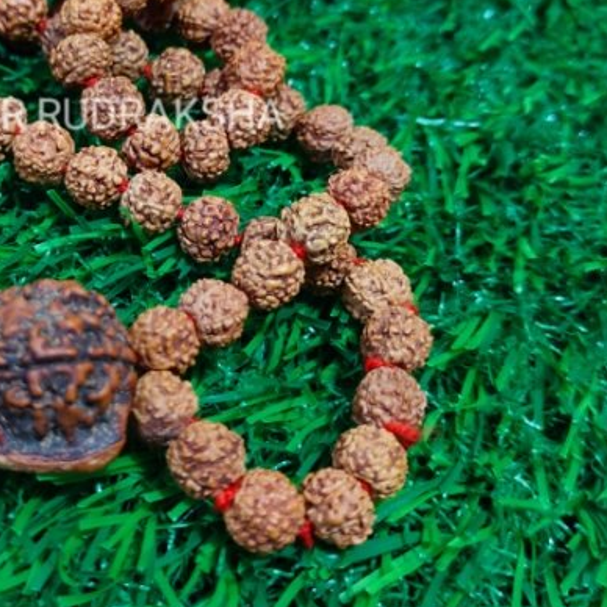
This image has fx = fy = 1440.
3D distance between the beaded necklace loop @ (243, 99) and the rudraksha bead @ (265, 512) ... 2.1 inches.
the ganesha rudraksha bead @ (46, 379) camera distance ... 5.9 inches.
